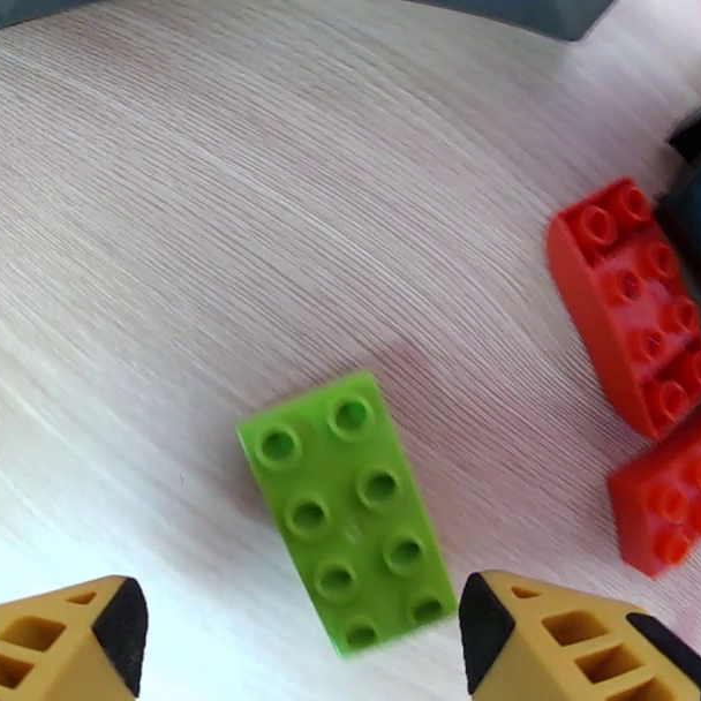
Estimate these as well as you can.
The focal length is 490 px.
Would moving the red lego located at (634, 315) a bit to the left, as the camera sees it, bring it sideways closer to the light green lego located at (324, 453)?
yes
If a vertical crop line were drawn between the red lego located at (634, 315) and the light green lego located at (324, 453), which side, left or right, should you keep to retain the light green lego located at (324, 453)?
left
